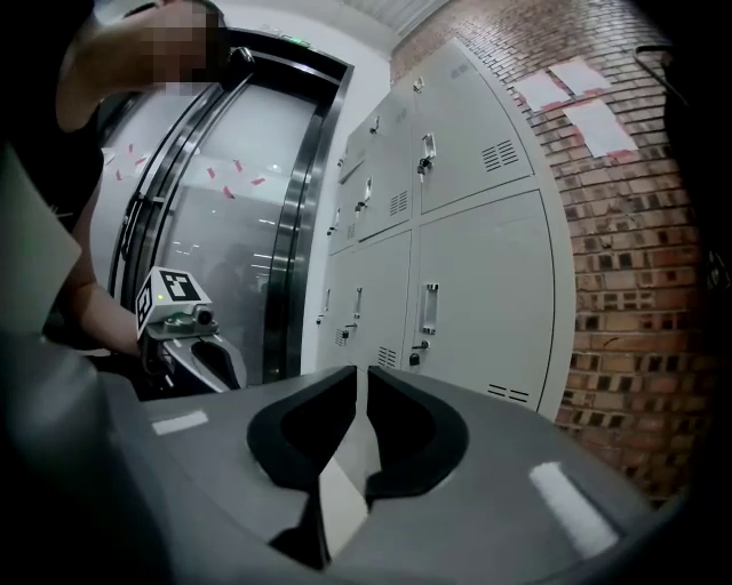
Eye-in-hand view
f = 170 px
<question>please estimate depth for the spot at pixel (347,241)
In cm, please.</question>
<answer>73.7</answer>
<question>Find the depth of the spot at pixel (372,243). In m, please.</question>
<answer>0.567</answer>
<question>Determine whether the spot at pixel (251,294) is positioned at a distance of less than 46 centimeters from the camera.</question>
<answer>no</answer>
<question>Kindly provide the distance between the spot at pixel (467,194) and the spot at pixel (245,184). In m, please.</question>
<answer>1.198</answer>
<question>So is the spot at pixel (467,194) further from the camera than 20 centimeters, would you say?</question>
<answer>yes</answer>
